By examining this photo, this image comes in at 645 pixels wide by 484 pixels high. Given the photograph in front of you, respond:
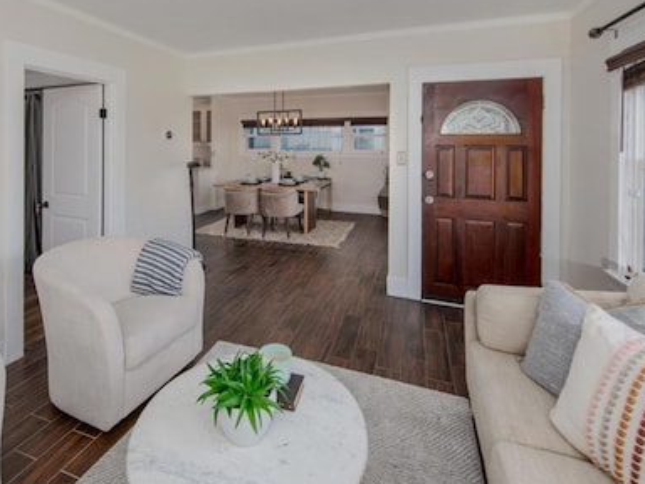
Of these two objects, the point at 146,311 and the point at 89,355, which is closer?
the point at 89,355

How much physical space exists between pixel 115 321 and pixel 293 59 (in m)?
3.33

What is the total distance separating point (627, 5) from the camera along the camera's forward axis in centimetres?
284

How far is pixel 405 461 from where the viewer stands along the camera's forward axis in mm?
1996

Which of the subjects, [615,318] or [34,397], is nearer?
[615,318]

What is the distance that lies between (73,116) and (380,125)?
267 inches

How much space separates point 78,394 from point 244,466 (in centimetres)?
127

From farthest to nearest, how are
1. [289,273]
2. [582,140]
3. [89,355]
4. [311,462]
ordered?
[289,273]
[582,140]
[89,355]
[311,462]

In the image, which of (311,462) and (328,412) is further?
(328,412)

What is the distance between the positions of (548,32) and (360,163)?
20.1ft

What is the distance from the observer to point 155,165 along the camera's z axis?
4.28 metres

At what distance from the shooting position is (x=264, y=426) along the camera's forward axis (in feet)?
4.47

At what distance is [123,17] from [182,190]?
1.95 meters

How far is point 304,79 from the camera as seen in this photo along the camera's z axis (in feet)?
14.2

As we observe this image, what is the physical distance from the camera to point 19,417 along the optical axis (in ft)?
6.97

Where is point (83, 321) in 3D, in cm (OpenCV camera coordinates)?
(-114, 38, 196)

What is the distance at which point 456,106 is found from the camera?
3939mm

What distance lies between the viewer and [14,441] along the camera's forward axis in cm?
194

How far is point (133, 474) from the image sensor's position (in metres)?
1.21

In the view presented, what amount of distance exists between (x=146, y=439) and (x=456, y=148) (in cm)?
347

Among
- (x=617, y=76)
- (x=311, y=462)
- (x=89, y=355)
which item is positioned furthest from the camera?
(x=617, y=76)

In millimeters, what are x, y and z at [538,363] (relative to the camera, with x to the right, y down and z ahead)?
(840, 479, 1845)

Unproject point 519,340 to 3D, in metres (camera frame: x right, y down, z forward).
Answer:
(0.88, 0.44, 2.10)
